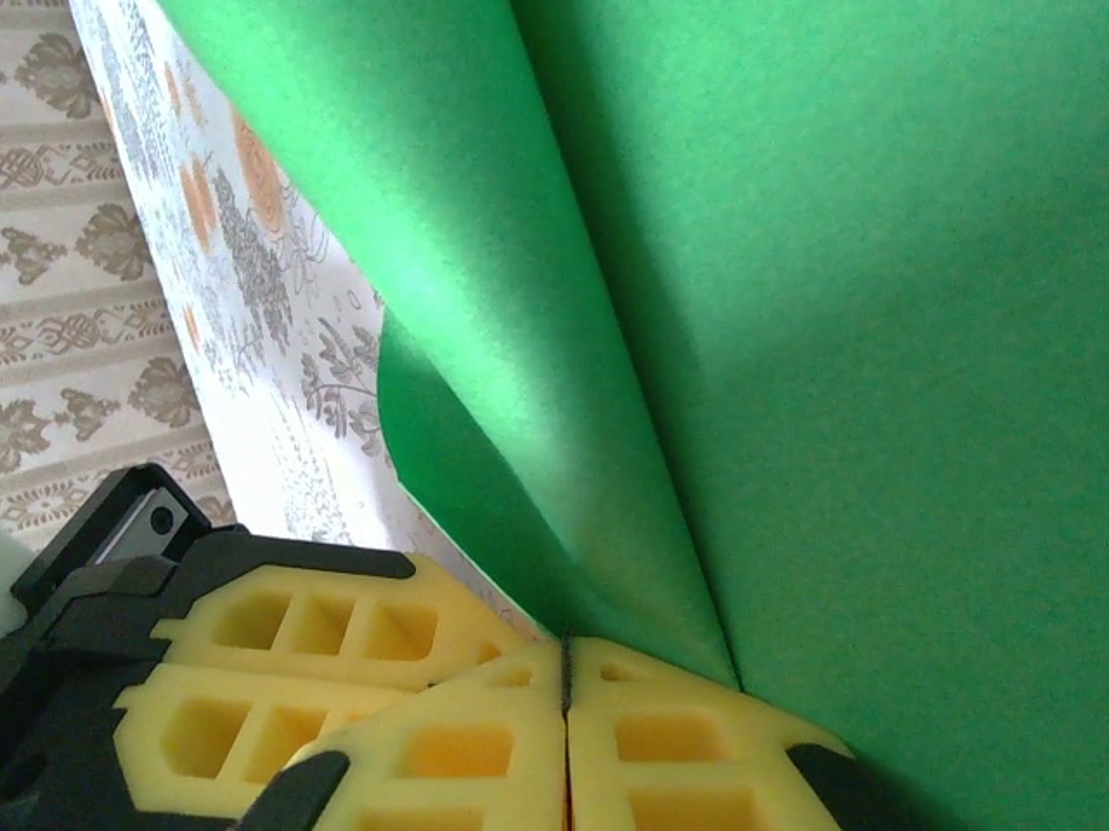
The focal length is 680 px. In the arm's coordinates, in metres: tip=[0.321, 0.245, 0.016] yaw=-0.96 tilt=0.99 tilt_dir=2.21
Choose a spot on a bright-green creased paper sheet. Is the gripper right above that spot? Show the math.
Bright-green creased paper sheet: at (810, 224)
Going straight down, the gripper lands at: (606, 652)
Gap right in the picture ~ 0.024 m
Gap up in the picture ~ 0.064 m
Picture right, in the arm's axes = (cos(yaw), sin(yaw)) = (cos(-0.96), sin(-0.96)) = (0.574, -0.819)
Picture up, in the arm's axes = (-sin(yaw), cos(yaw)) = (0.819, 0.574)
Move = gap right * picture right + gap up * picture up = 0.024 * (0.574, -0.819) + 0.064 * (0.819, 0.574) = (0.066, 0.017) m
Goal = tip + move = (0.321, 0.245) + (0.066, 0.017) = (0.387, 0.262) m
Length of the move = sqrt(0.066**2 + 0.017**2) = 0.068 m
Lined up (within 0.02 m)? 0.068 >= 0.02, so no
